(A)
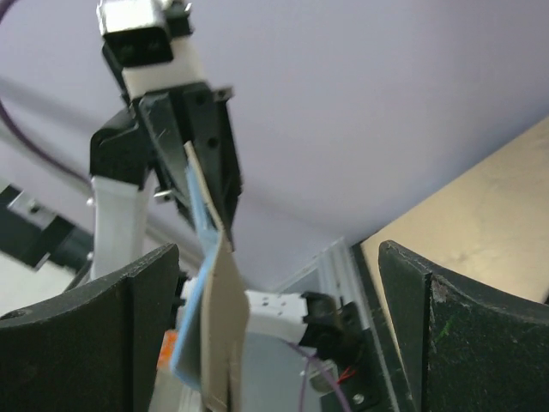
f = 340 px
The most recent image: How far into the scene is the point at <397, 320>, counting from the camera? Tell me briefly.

About 12.5cm.

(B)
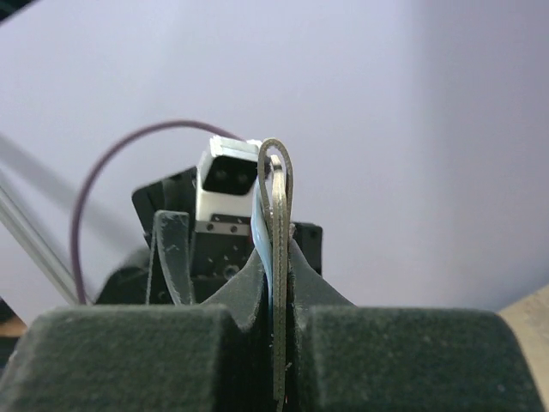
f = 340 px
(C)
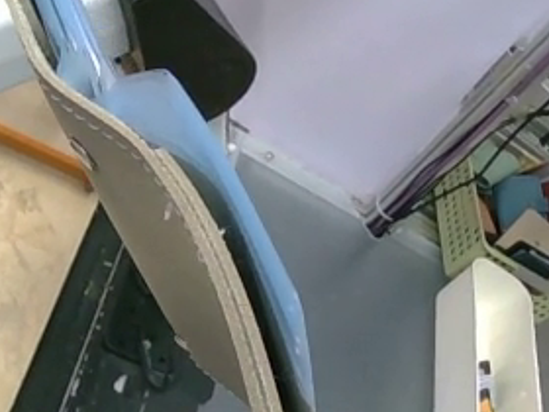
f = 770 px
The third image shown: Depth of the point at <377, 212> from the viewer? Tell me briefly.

Around 102.2cm.

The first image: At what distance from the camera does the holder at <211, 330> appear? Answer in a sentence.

The depth is 15.5cm.

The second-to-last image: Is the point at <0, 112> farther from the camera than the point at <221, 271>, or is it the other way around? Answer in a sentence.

The farther one is the point at <0, 112>.

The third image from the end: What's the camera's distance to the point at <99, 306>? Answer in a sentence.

It's roughly 8.4cm from the lens.

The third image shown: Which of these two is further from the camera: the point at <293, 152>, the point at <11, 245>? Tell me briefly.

The point at <293, 152>, I'd say.

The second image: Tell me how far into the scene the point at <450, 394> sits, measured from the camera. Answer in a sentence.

The point at <450, 394> sits about 3.0cm away.

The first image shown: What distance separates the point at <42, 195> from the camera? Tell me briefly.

Approximately 95.1cm.

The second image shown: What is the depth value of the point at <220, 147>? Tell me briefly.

Estimated at 25.6cm.

